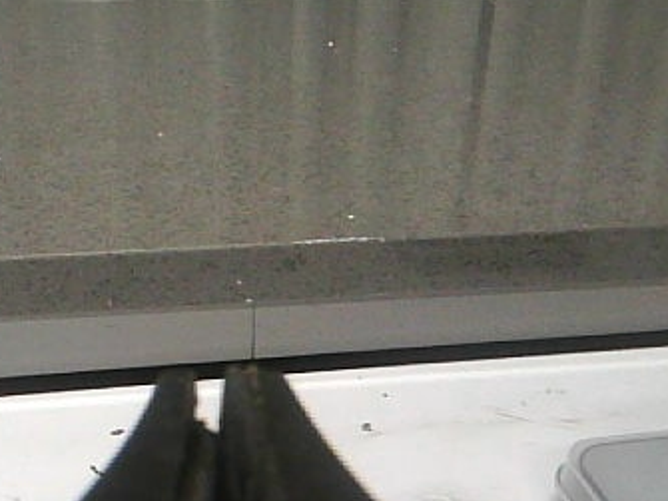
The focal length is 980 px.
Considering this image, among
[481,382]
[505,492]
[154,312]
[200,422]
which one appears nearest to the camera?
[200,422]

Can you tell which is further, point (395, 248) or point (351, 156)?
point (351, 156)

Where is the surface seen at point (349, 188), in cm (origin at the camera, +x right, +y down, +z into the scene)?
(1.1, -4.2, 66.2)

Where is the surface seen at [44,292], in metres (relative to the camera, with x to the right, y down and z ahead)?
(-0.170, 0.025, 0.564)

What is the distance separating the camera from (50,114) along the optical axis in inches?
30.25

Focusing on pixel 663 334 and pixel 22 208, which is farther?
pixel 663 334

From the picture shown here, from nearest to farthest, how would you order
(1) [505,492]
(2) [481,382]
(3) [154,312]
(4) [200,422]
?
(4) [200,422]
(1) [505,492]
(3) [154,312]
(2) [481,382]

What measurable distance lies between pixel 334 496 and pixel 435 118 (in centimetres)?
72.2

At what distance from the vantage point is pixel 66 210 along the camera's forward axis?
60.8 centimetres

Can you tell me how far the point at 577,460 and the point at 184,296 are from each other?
23.6cm

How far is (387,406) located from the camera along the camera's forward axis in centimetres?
60.8

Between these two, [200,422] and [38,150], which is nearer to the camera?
[200,422]

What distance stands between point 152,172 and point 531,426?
0.297 meters

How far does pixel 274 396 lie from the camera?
0.366ft

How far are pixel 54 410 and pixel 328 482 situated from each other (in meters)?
0.520

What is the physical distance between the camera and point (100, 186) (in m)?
0.646

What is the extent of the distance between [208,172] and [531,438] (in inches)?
10.71

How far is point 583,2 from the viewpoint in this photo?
117.7 centimetres

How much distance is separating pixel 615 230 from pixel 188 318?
0.269 m

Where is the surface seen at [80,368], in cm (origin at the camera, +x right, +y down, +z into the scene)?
(-15.7, 7.3, 59.8)

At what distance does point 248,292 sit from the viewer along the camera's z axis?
23.41 inches

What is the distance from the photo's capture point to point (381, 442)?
576 millimetres

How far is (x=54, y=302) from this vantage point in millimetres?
568
